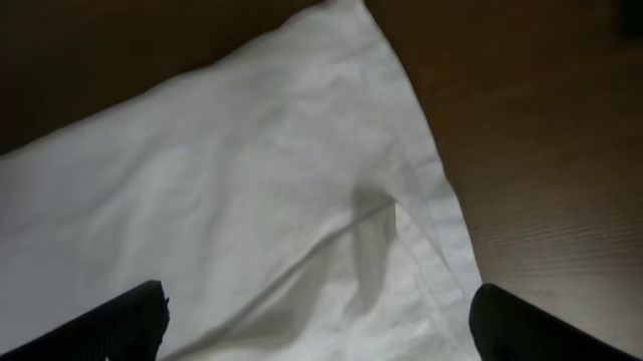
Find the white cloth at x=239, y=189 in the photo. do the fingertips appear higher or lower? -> lower
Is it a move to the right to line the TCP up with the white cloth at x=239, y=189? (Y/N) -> N
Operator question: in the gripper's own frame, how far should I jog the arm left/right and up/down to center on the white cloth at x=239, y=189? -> left 0.058 metres, then down 0.034 metres
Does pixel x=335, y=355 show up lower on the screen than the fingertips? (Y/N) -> Y
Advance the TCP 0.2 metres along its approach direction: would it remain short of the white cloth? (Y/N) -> N
